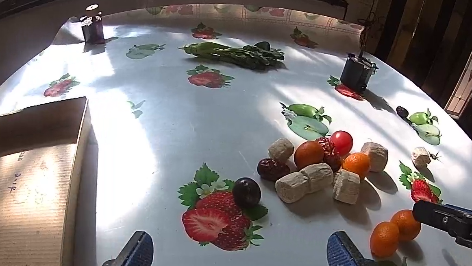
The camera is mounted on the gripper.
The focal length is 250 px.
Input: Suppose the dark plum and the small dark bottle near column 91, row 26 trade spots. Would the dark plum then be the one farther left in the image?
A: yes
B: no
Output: A
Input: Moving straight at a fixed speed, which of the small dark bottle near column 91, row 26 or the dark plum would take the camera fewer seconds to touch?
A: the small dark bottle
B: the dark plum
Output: B
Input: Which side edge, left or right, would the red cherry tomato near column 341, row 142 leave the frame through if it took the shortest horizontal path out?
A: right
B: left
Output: A
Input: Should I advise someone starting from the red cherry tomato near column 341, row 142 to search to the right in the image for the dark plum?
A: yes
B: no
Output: B
